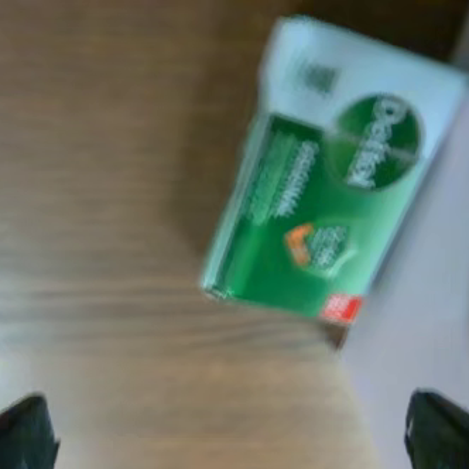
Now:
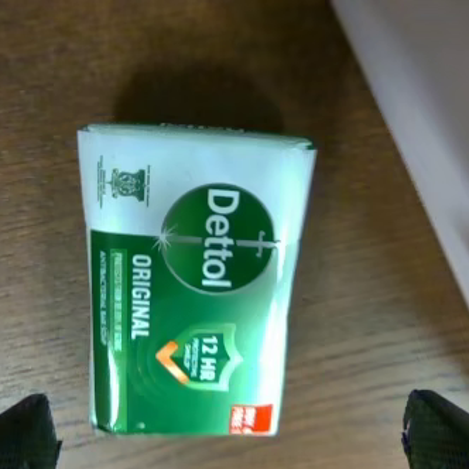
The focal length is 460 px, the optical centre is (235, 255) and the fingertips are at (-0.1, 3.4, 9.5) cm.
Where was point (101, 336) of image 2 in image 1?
[249, 207]
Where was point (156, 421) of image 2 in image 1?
[265, 293]
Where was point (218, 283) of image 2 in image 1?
[364, 181]
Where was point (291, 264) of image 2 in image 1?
[421, 179]
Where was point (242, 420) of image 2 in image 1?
[337, 305]
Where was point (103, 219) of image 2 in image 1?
[286, 103]
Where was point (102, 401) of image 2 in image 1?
[227, 266]
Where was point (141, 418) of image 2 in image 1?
[257, 288]
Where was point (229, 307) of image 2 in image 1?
[364, 204]
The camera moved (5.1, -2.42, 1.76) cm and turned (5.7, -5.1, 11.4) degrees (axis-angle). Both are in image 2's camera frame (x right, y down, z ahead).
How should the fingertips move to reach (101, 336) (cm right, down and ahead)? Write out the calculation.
Match in image 1: (249, 207)
Lens distortion: small
Without the rotation = (249, 207) rotated by (-5.7, 5.1, -11.4) degrees = (285, 247)
Parallax in x = 285 − 101 = 184 px
Pixels from centre = 285 − 235 = 50 px
Depth = (focal length × move right − pixels from centre × move ahead) ÷ parallax = (460 × 5.1 − 50 × 1.76) ÷ 184 = (2346 − 88) ÷ 184 = 2258 ÷ 184 = 12.3 cm
Right of the camera = (x − centre x) × depth ÷ focal length = (101 − 235) × 12.3 ÷ 460 = -3.6 cm
Down from the camera = (y − centre y) × depth ÷ focal length = (336 − 255) × 12.3 ÷ 460 = 2.2 cm
From the fingertips = (right, down, depth) − fingertips = (-3.6, 2.2, 12.3) − (-0.1, 3.4, 9.5) = (-3.5, -1.2, 2.8) cm
Between the fingers? no
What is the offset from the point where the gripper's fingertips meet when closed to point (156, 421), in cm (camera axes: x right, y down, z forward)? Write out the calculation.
Match in image 1: (265, 293)
Lens distortion: small
Without the rotation = (265, 293) rotated by (-5.7, 5.1, -11.4) degrees = (319, 329)
Parallax in x = 319 − 156 = 163 px
Pixels from centre = 319 − 235 = 84 px
Depth = (focal length × move right − pixels from centre × move ahead) ÷ parallax = (460 × 5.1 − 84 × 1.76) ÷ 163 = (2346 − 147.84) ÷ 163 = 2198.16 ÷ 163 = 13.5 cm
Right of the camera = (x − centre x) × depth ÷ focal length = (156 − 235) × 13.5 ÷ 460 = -2.3 cm
Down from the camera = (y − centre y) × depth ÷ focal length = (421 − 255) × 13.5 ÷ 460 = 4.9 cm
From the fingertips = (right, down, depth) − fingertips = (-2.3, 4.9, 13.5) − (-0.1, 3.4, 9.5) = (-2.2, 1.5, 4.0) cm
Between the fingers? no
